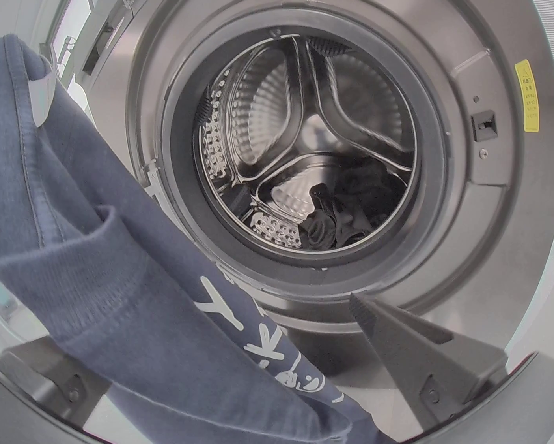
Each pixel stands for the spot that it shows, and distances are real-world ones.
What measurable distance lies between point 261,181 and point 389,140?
13.08 inches

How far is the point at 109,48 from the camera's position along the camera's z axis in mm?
163

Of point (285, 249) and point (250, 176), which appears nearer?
point (285, 249)

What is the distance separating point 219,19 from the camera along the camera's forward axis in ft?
0.42

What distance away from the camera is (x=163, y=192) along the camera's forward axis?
0.28 metres

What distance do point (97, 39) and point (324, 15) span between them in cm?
31.8

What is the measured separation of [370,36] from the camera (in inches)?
4.18

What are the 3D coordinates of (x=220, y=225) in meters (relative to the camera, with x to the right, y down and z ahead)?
(-0.090, 0.007, 0.320)

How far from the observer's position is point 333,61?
0.34 meters

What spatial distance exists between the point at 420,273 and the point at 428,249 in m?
0.03

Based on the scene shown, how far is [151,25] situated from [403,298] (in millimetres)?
426

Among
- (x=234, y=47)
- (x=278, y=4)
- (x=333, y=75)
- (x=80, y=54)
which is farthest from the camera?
(x=333, y=75)

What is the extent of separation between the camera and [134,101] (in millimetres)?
208

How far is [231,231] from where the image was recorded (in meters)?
0.34

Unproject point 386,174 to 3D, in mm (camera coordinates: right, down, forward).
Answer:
(227, -90, 393)

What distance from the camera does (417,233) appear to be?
0.17 m

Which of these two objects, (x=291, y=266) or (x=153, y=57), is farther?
(x=291, y=266)

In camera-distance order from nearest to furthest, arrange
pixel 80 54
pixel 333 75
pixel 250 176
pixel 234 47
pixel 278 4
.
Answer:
pixel 278 4, pixel 234 47, pixel 80 54, pixel 333 75, pixel 250 176

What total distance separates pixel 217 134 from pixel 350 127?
0.33 metres

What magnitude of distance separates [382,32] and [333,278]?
25.7 cm

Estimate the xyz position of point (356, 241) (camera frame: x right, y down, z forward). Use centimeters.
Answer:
(11.4, 2.9, 29.1)

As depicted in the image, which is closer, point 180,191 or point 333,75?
point 180,191

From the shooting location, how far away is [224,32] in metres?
0.13
